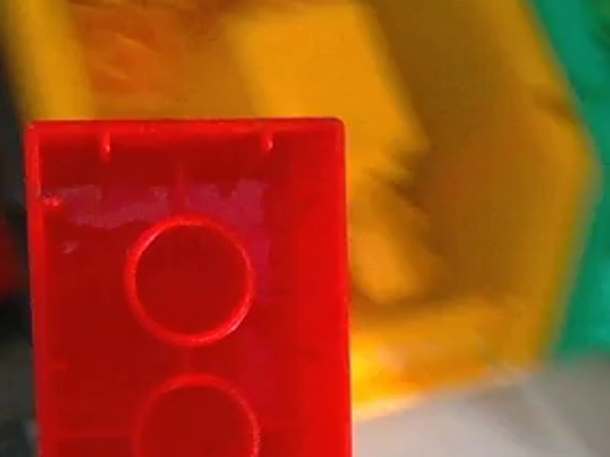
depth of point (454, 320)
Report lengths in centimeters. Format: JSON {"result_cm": 22.5}
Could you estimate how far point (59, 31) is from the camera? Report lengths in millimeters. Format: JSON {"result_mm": 190}
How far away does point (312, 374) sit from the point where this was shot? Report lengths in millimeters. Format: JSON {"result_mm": 83}
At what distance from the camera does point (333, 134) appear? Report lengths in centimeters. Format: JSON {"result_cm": 8.6}
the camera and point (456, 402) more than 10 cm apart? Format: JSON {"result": true}
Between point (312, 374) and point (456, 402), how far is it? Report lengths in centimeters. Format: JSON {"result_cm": 19.4}
